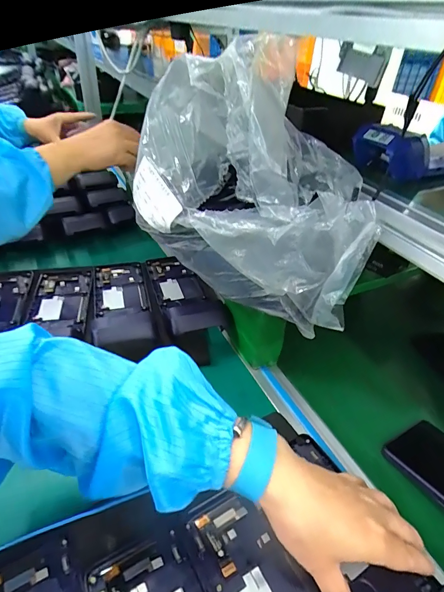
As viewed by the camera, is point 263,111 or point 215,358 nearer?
point 263,111

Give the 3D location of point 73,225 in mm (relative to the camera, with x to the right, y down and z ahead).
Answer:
(-275, -131, 678)

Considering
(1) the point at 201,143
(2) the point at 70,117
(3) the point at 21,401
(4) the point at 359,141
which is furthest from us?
(2) the point at 70,117

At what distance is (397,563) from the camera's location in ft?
0.847

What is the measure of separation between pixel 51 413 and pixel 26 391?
0.024m

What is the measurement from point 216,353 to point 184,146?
266 mm

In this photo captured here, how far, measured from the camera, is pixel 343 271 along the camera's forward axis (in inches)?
13.26

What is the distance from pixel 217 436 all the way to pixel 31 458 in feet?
0.448

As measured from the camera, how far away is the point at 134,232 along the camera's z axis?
73.3cm

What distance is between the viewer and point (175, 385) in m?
0.254

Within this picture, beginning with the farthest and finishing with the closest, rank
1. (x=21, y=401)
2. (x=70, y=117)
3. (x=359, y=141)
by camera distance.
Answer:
1. (x=70, y=117)
2. (x=359, y=141)
3. (x=21, y=401)

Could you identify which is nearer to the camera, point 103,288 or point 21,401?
point 21,401

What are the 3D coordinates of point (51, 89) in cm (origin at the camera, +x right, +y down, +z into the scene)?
(-50.8, -61.7, 108.9)

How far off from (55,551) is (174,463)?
6.41 inches

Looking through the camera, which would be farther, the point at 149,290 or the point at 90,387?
the point at 149,290

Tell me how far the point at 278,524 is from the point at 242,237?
238mm

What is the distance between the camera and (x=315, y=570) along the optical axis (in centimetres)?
25.7

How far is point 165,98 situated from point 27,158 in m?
0.205

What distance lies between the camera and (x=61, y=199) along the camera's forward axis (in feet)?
2.184

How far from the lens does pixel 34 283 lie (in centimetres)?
57.3

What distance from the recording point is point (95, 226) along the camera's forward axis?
27.47 inches

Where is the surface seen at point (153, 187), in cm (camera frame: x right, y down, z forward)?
(-7.2, -11.5, 38.5)

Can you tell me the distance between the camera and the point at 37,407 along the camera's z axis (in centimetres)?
23.2
